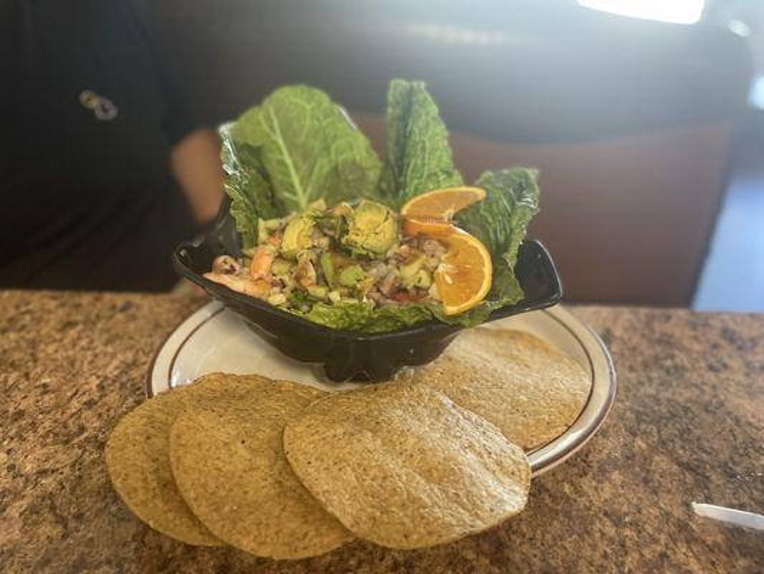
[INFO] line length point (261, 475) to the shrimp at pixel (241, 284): 13.3 centimeters.
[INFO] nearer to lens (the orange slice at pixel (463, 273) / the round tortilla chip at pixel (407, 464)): The round tortilla chip.
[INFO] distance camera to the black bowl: 58.0 centimeters.
